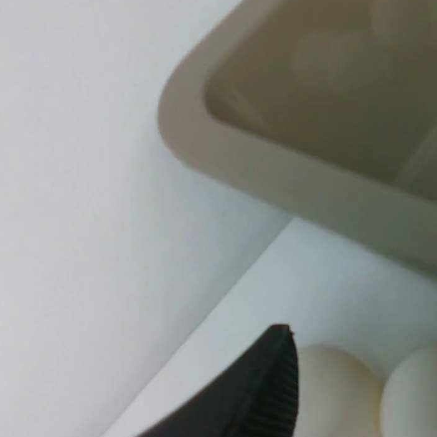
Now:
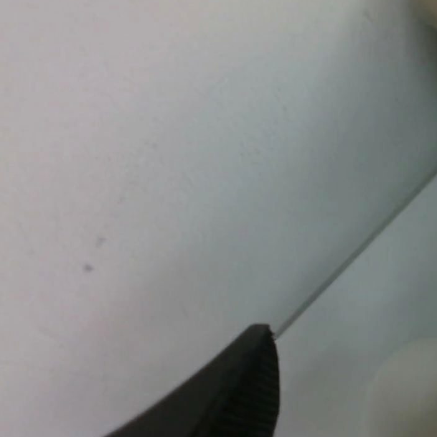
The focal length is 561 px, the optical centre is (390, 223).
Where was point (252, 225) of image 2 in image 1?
[93, 313]
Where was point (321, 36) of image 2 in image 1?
[129, 157]
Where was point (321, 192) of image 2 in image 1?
[160, 276]
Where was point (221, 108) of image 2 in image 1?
[42, 227]
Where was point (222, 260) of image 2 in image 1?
[69, 346]
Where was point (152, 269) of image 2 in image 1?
[0, 362]
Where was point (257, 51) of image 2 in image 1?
[68, 179]
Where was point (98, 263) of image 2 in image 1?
out of view
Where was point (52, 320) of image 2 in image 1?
out of view
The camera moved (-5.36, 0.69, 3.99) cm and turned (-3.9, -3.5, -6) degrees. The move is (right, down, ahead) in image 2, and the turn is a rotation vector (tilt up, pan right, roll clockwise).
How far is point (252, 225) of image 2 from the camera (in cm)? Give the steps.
Match in image 1: (93, 313)
Lens distortion: small
With the camera's turn undone = (93, 313) rotated by (3.9, 3.5, 6) degrees = (132, 244)
Disparity in x = 132 − 252 = -120 px
Pixels from centre = 132 − 390 = -258 px
Depth = (focal length × move right − pixels from centre × move ahead) / disparity = (561 × (-5.36) − (-258) × 3.99) / (-120) = (-3006.96 − (-1029.42)) / (-120) = -1977.54 / (-120) = 16.5 cm
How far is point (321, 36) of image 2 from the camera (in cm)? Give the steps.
Match in image 1: (129, 157)
Lens distortion: small
With the camera's turn undone = (129, 157) rotated by (3.9, 3.5, 6) degrees = (177, 95)
Disparity in x = 177 − 321 = -144 px
Pixels from centre = 177 − 390 = -213 px
Depth = (focal length × move right − pixels from centre × move ahead) / disparity = (561 × (-5.36) − (-213) × 3.99) / (-144) = (-3006.96 − (-849.87)) / (-144) = -2157.09 / (-144) = 15.0 cm
